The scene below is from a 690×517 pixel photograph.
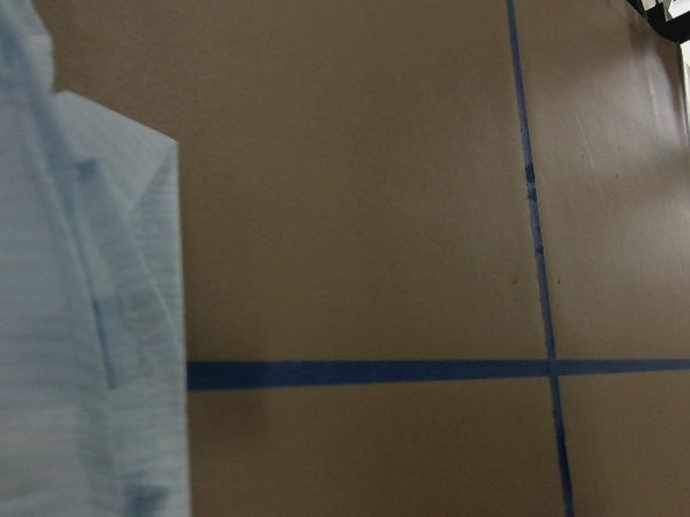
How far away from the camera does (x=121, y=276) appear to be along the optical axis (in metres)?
0.17

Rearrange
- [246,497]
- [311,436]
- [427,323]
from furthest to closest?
[427,323]
[311,436]
[246,497]

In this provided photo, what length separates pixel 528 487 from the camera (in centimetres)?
29.7

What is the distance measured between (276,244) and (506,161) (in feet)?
0.66

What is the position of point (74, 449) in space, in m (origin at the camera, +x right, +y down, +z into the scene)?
(-0.077, 0.054, 0.152)

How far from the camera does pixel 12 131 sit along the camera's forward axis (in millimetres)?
160

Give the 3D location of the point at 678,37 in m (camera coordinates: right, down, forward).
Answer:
(0.432, -0.286, 0.693)

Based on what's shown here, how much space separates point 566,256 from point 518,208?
6.2 centimetres

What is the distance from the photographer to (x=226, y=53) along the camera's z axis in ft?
0.73

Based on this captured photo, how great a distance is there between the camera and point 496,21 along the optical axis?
387 mm

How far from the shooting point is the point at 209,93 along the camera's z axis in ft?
0.69

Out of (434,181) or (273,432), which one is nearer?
(273,432)

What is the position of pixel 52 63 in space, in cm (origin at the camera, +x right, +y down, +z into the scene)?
(-9.6, -6.4, 17.4)

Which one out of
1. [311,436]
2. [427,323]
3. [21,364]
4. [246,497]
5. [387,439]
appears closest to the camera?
[21,364]

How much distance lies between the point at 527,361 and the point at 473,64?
194 mm

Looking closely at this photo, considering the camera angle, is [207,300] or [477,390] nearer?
[207,300]

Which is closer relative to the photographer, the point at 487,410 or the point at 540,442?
the point at 487,410

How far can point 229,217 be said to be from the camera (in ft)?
0.68

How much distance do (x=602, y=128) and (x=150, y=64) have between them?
0.42 metres

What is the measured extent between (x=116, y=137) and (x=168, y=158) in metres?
0.02

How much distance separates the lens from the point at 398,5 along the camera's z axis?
31.0 centimetres

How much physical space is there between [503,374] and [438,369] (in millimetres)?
57

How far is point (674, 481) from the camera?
0.43 meters
